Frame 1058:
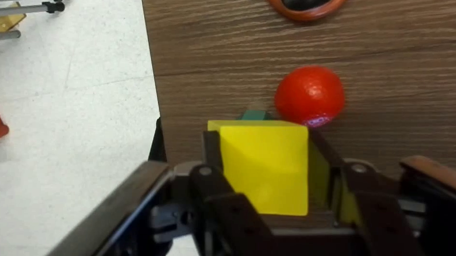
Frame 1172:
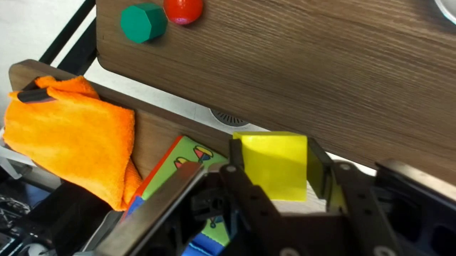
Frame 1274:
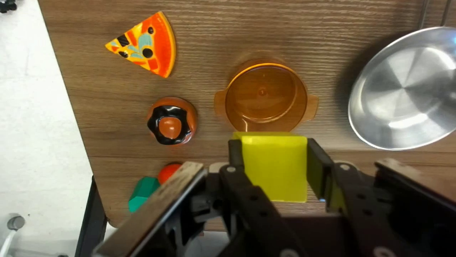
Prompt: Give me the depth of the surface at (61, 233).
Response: The depth at the surface at (61, 233) is 146.1 cm.

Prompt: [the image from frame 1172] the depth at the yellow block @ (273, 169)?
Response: The distance between the camera and the yellow block @ (273, 169) comes out to 15.8 cm.

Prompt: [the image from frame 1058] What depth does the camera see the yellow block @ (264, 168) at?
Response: The range from the camera to the yellow block @ (264, 168) is 16.0 cm.

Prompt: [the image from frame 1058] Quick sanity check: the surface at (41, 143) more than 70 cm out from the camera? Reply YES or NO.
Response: YES

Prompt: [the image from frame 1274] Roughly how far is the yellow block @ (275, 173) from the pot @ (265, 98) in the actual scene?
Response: The straight-line distance between the yellow block @ (275, 173) and the pot @ (265, 98) is 15.2 cm.

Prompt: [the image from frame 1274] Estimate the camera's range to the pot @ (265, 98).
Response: The depth of the pot @ (265, 98) is 29.7 cm.

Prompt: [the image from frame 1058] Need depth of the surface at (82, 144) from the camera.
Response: As far as I can tell, the surface at (82, 144) is 114.5 cm from the camera.

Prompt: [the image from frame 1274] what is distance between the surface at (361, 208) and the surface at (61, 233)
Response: The Euclidean distance from the surface at (361, 208) to the surface at (61, 233) measures 177.2 cm.

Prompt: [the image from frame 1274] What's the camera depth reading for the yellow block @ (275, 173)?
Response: The yellow block @ (275, 173) appears at a camera distance of 15.8 cm.

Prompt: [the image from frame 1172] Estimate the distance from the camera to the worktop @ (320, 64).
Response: The distance from the camera to the worktop @ (320, 64) is 29.1 cm.

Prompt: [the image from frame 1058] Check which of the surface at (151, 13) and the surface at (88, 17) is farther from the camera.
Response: Between the surface at (151, 13) and the surface at (88, 17), the greater distance from the camera belongs to the surface at (88, 17).

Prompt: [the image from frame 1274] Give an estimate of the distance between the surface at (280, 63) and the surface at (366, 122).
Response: The segment joining the surface at (280, 63) and the surface at (366, 122) has a length of 12.2 cm.

